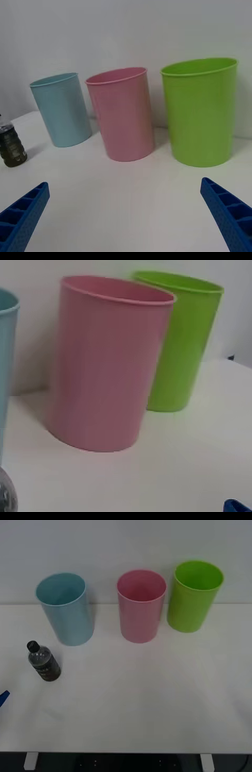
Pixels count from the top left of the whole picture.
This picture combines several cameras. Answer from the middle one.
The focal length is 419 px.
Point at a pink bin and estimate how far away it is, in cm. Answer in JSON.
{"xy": [106, 359], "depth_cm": 54.1}
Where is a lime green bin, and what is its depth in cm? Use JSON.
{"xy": [178, 338], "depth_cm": 68.4}
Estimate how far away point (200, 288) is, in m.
0.79
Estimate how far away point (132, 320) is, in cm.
51.6
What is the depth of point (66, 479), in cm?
53.1
